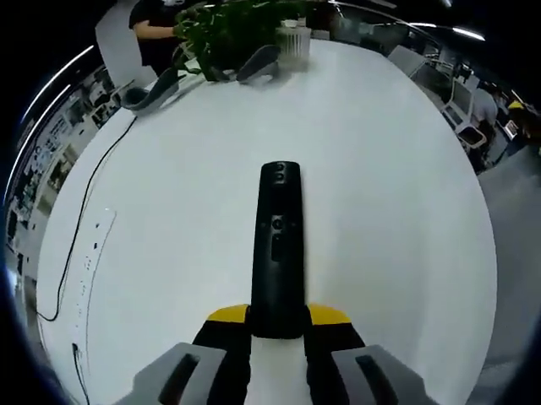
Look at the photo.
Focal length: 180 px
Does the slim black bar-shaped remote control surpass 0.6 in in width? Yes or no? Yes.
